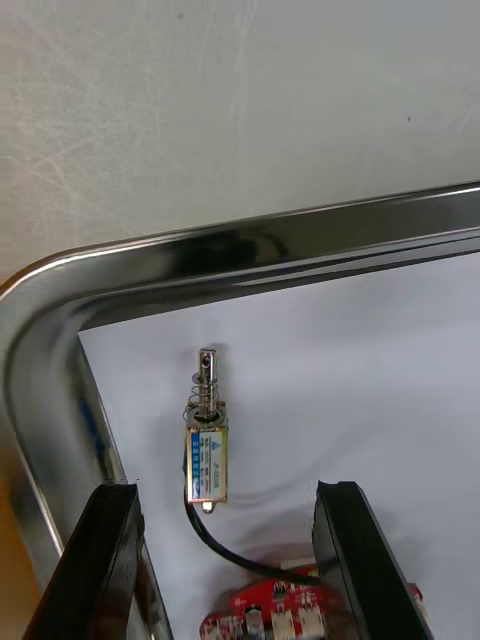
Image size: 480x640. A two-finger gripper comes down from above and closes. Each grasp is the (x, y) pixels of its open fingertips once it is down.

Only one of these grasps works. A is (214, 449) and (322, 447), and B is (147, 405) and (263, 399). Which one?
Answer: B

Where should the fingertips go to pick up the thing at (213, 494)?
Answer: [[152, 415], [258, 416]]

